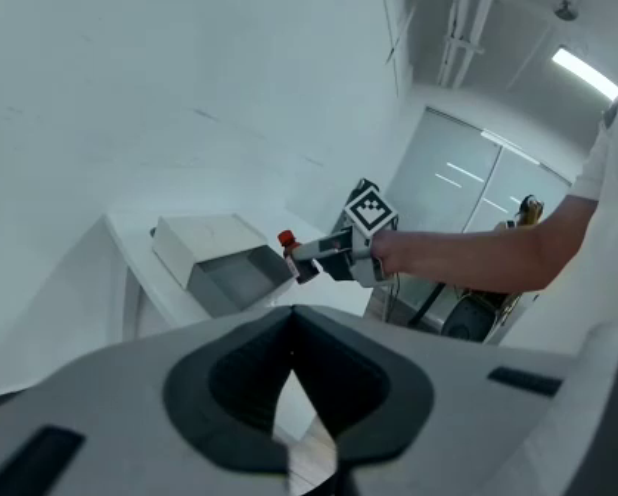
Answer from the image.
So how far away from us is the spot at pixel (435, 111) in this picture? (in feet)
7.4 ft
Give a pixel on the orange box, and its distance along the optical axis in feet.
not in the image
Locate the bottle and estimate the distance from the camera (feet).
(291, 248), 1.4 ft
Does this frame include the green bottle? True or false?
false
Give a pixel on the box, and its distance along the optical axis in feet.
(202, 251), 1.3 ft
